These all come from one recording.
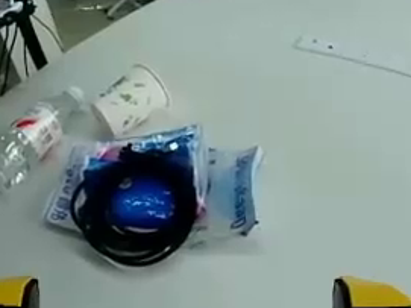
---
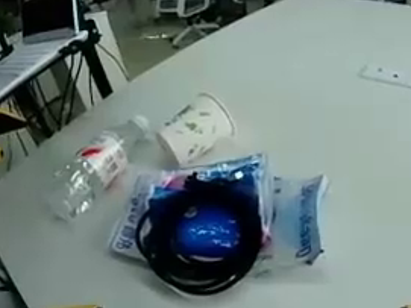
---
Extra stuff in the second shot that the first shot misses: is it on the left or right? left
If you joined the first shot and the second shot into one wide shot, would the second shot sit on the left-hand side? yes
